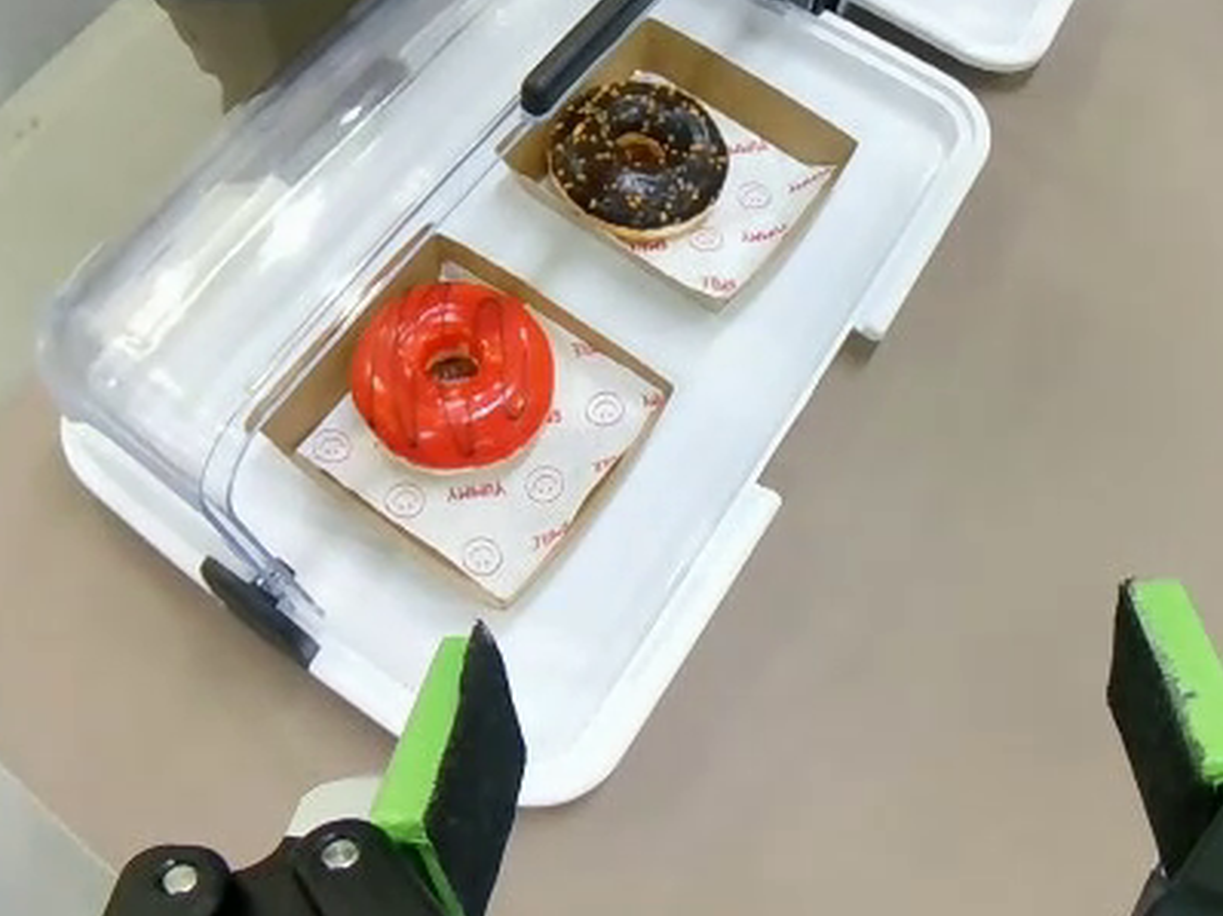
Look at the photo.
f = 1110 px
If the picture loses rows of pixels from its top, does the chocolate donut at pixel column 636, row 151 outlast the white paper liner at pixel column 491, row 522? No.
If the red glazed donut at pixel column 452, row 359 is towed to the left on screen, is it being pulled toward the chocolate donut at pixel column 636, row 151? No.
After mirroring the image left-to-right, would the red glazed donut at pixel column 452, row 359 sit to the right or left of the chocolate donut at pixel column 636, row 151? Right.
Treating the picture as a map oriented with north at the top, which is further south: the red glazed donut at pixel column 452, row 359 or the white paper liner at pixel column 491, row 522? The white paper liner.
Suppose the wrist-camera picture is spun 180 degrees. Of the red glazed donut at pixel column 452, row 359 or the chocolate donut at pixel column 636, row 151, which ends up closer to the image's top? The red glazed donut.
